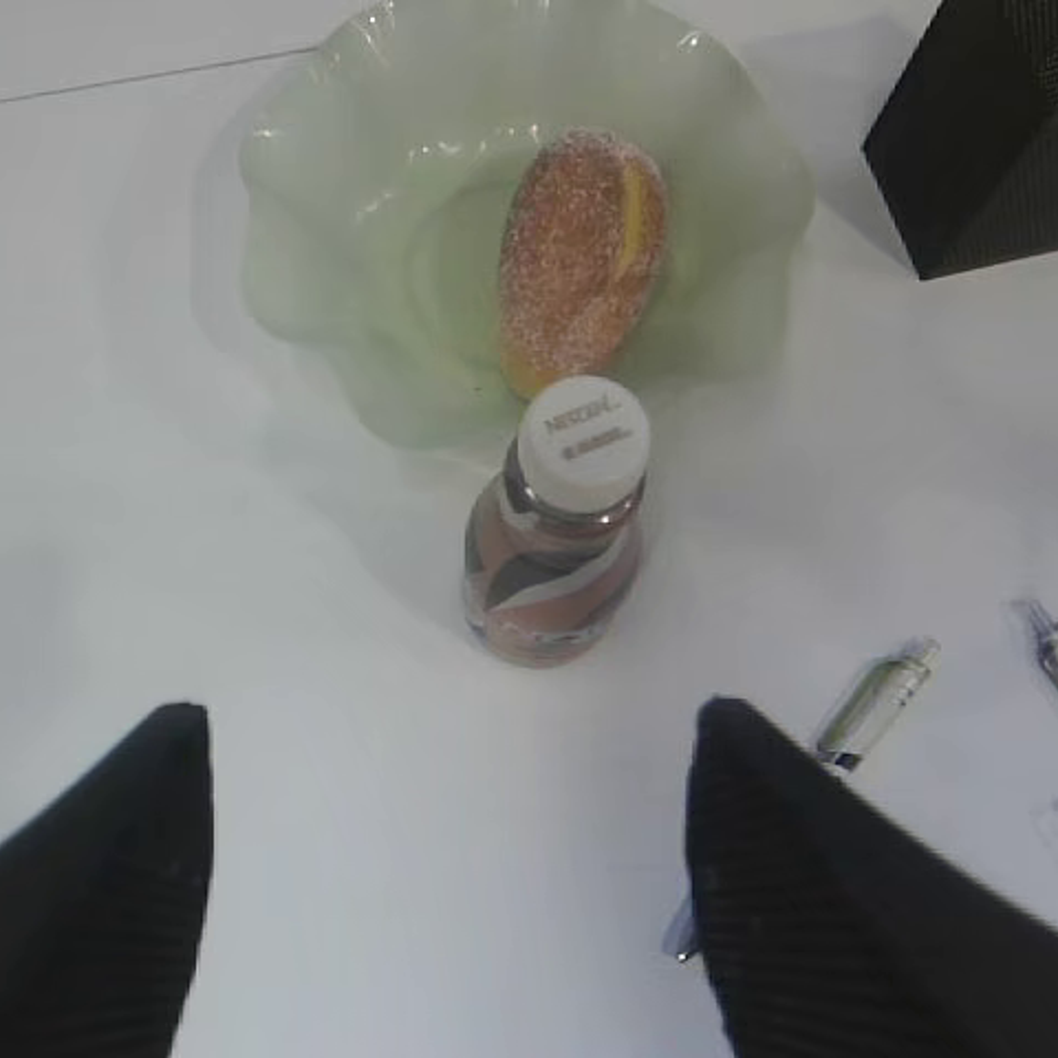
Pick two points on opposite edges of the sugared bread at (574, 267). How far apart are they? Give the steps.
Real span ≈ 5.7 cm
Edge pixels: (501, 253), (652, 283)
Span in the image = √((652 − 501)² + (283 − 253)²) = 154 px
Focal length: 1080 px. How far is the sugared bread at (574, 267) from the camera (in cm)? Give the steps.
Depth = focal length × real span ÷ span in the image = 1080 × 5.7 ÷ 154 = 40.0 cm
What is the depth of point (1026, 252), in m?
0.46
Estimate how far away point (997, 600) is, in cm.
41.4
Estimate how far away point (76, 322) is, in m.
0.46
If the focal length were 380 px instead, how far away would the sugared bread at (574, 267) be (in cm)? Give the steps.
Depth = focal length × real span ÷ span in the image = 380 × 5.7 ÷ 154 = 14.1 cm
